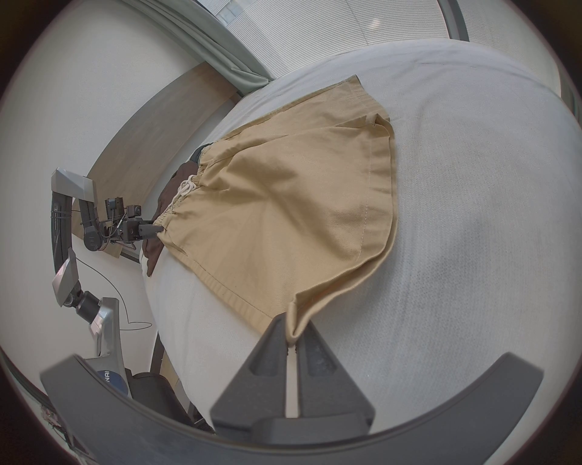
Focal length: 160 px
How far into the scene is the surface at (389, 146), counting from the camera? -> Roughly 0.129 m.
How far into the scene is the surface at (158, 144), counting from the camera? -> Roughly 0.688 m.
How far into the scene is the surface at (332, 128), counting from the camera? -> Roughly 0.160 m.
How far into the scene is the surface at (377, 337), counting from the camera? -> Roughly 0.082 m.
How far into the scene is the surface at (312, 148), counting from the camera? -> Roughly 0.155 m.
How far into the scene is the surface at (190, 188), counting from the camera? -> Roughly 0.334 m.
